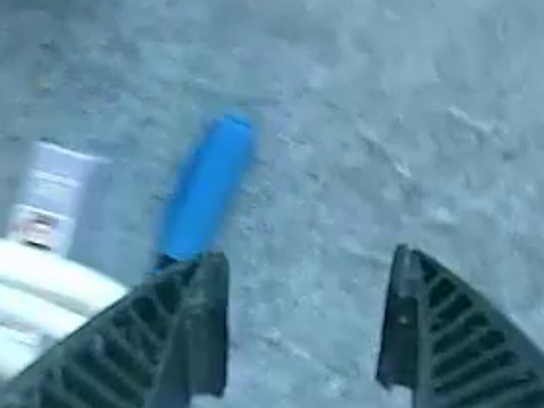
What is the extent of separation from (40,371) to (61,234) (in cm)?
14.0

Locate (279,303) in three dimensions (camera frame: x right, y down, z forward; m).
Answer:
(0.002, 0.026, 0.235)

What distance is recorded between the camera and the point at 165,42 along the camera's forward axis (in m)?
0.250

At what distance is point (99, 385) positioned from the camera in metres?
0.102

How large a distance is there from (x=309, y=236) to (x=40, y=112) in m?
0.088

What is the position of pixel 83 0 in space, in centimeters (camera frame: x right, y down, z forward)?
(-5.6, -6.0, 25.8)

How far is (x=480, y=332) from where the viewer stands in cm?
11.0

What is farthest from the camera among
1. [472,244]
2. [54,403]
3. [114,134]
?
[114,134]

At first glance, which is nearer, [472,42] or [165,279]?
[165,279]

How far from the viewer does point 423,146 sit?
0.751 feet

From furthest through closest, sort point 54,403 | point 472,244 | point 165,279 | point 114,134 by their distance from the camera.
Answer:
point 114,134, point 472,244, point 165,279, point 54,403

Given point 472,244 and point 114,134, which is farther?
point 114,134

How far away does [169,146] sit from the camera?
0.811 feet

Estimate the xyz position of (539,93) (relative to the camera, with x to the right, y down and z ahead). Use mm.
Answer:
(68, -28, 223)

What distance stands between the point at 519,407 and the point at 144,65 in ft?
0.581

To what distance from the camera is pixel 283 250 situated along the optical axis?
23.6 centimetres

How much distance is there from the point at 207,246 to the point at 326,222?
0.106 ft

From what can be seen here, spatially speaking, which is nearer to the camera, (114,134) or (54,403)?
(54,403)

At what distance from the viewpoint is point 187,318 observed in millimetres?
119

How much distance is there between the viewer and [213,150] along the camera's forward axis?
0.770 feet

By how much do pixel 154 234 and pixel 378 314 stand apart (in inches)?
2.55

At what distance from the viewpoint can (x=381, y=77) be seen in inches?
9.19
